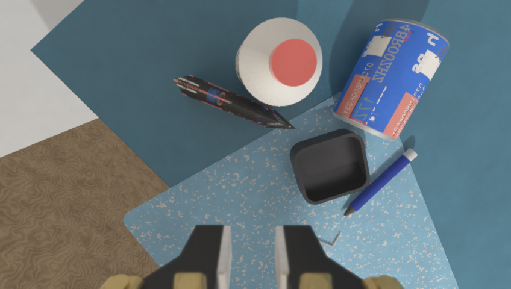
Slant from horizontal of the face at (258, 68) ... 53 deg
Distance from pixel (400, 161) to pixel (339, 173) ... 0.08 metres
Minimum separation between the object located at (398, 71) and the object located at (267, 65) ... 0.05 metres
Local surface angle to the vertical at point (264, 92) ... 37 deg
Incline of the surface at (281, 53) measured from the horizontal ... 0 deg
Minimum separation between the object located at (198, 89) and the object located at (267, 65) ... 0.01 metres
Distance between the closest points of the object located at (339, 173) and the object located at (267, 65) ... 0.07 metres
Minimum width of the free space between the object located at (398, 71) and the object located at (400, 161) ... 0.06 metres
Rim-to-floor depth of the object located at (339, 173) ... 0.02 metres
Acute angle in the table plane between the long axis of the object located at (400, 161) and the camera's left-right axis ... 46 deg
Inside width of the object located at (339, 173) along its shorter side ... 0.07 metres
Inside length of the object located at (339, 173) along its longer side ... 0.08 metres
